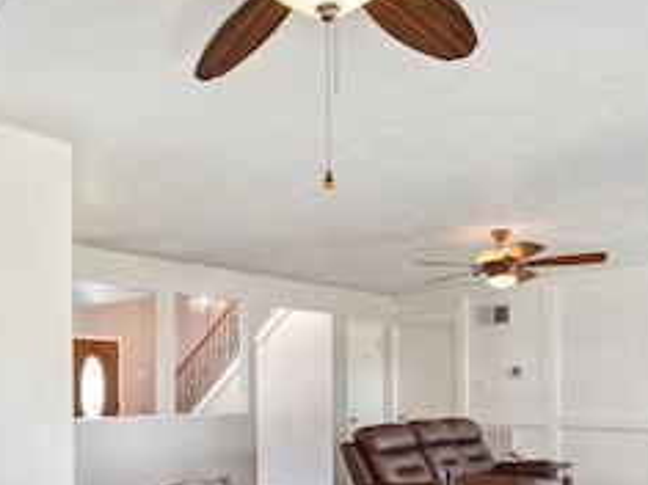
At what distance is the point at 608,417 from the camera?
289 inches

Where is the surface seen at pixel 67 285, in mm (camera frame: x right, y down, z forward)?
(-1213, 210, 3296)

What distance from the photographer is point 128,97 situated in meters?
3.03

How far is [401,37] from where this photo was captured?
82.6 inches

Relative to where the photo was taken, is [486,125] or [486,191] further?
[486,191]

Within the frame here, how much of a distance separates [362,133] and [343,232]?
2.11 meters

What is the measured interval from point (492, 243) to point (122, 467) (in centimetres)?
370

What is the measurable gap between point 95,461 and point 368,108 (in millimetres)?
4030

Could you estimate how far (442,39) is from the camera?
6.99 feet

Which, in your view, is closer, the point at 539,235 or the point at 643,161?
the point at 643,161

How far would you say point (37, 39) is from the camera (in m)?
2.53

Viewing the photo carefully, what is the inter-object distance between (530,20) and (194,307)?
7429 millimetres

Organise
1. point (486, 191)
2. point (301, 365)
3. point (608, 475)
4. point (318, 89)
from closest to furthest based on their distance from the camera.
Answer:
point (318, 89) → point (486, 191) → point (608, 475) → point (301, 365)

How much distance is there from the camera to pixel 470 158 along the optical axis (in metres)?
4.05

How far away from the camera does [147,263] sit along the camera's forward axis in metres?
6.48

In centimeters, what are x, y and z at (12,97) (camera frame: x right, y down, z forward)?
(-127, -56, 295)

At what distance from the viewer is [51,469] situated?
305cm

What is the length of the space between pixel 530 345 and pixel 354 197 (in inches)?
162

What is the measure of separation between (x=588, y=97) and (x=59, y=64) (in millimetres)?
2133

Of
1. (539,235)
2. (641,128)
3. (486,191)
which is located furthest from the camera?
(539,235)

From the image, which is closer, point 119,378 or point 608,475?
point 608,475

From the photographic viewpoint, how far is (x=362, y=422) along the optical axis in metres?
8.68

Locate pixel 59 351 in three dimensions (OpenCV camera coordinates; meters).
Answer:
(-1.24, 0.51, 3.20)
